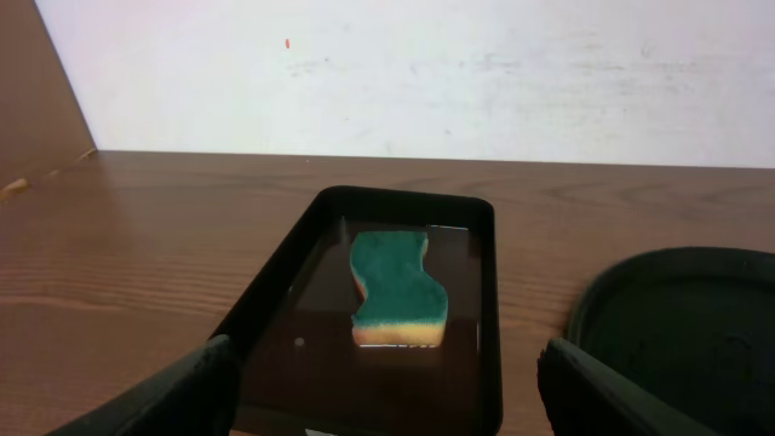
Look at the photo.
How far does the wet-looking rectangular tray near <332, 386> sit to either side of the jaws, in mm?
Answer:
left by 40 mm
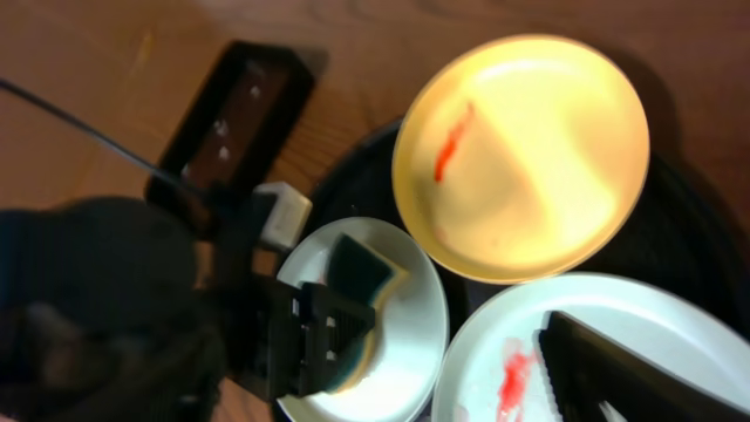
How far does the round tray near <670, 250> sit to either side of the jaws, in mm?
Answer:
right by 184 mm
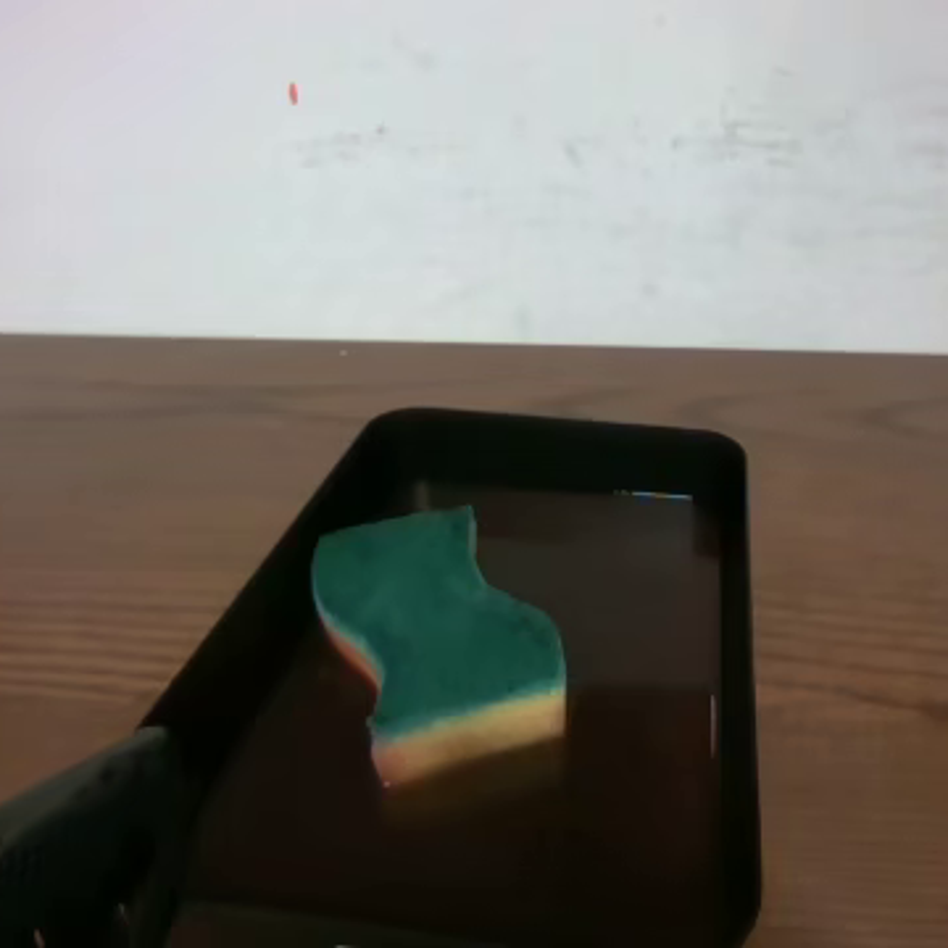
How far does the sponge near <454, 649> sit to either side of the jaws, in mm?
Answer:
left by 52 mm
